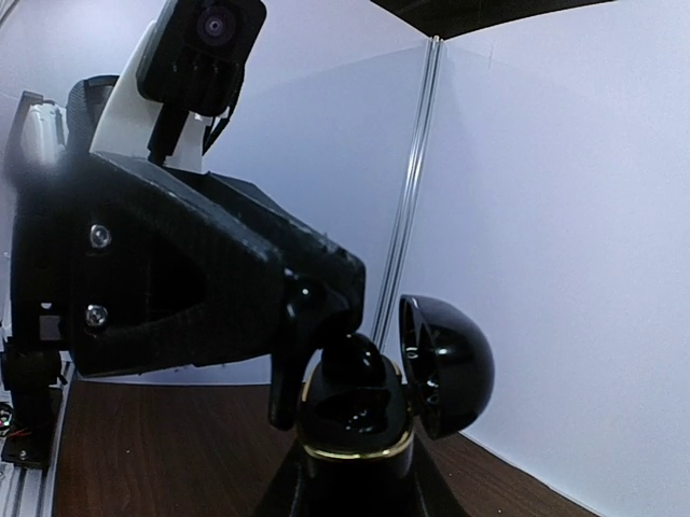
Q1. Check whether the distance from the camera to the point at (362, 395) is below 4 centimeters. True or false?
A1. False.

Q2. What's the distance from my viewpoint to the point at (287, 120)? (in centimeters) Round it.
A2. 72 centimeters.

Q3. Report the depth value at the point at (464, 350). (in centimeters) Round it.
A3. Estimated at 8 centimeters.

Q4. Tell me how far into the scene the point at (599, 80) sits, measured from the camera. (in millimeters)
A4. About 530 millimeters.

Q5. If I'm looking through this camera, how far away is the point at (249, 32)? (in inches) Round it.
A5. The camera is 5 inches from the point at (249, 32).

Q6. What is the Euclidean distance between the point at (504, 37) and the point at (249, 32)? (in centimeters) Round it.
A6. About 86 centimeters apart.

